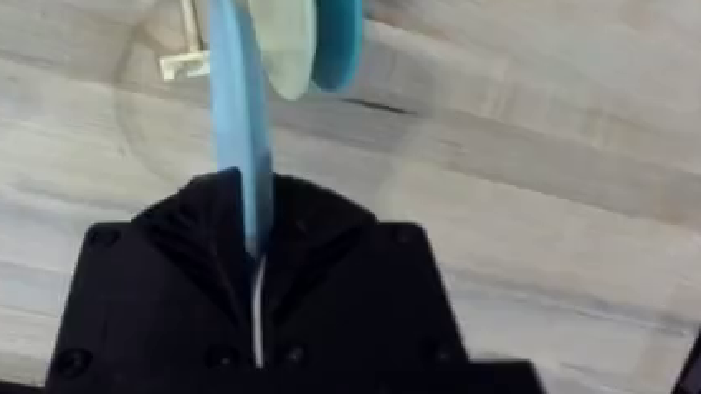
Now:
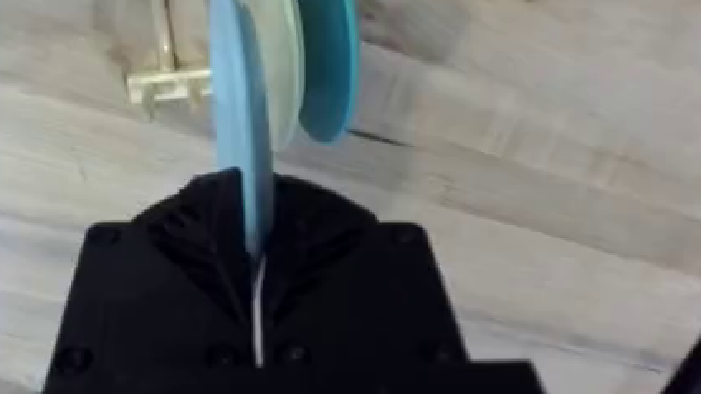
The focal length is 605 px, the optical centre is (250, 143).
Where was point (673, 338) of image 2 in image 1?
[690, 299]
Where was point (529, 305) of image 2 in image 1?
[545, 268]
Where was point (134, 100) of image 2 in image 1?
[167, 78]
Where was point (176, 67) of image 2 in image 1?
[201, 48]
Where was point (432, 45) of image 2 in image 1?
[427, 19]
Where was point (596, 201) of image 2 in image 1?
[594, 160]
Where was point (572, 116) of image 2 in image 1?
[561, 79]
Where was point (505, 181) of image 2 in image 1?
[506, 144]
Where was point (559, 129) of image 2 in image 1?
[551, 93]
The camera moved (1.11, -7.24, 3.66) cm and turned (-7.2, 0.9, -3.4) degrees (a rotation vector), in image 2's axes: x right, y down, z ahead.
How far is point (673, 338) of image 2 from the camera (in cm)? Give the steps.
In image 1: (690, 299)
Lens distortion: small
Corrected for the turn = (690, 299) rotated by (7.2, -0.9, 3.4) degrees = (657, 243)
Shift in y = 243 - 338 = -95 px
Pixels from centre = 243 - 143 = 100 px
Depth = (focal length × move down - pixels from centre × move ahead) / shift = (605 × (-7.24) - 100 × 3.66) / (-95) = (-4380.2 - 366) / (-95) = -4746.2 / (-95) = 50.0 cm
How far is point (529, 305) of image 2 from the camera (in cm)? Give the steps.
In image 1: (545, 268)
Lens distortion: small
Corrected for the turn = (545, 268) rotated by (7.2, -0.9, 3.4) degrees = (522, 206)
Shift in y = 206 - 305 = -99 px
Pixels from centre = 206 - 143 = 63 px
Depth = (focal length × move down - pixels from centre × move ahead) / shift = (605 × (-7.24) - 63 × 3.66) / (-99) = (-4380.2 - 230.58) / (-99) = -4610.78 / (-99) = 46.6 cm
